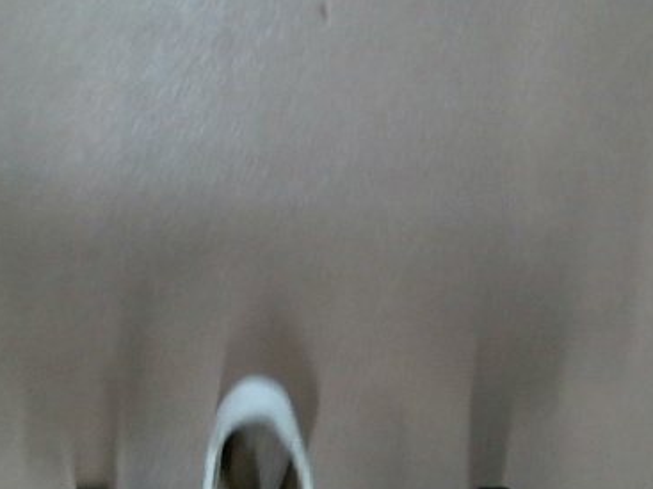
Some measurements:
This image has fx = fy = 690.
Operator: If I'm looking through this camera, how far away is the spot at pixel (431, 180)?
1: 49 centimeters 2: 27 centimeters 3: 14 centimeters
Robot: 3
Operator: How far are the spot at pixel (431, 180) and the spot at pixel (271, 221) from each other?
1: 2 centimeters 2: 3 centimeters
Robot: 2
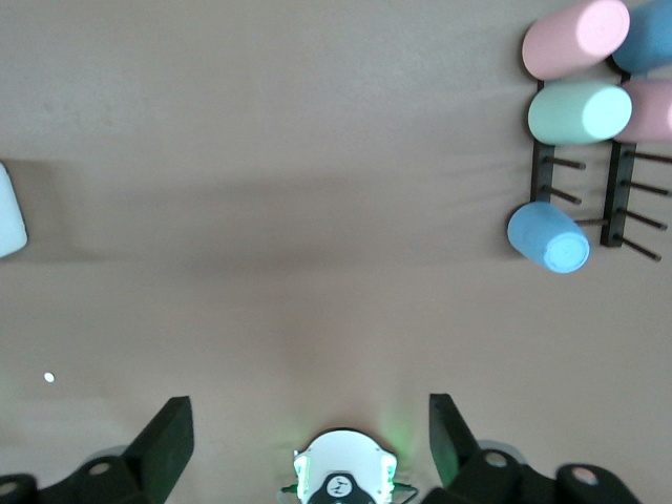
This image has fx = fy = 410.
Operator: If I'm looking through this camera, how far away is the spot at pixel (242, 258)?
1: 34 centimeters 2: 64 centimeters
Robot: 2
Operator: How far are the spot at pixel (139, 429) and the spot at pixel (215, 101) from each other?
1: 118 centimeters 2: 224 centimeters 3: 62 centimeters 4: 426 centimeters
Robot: 3
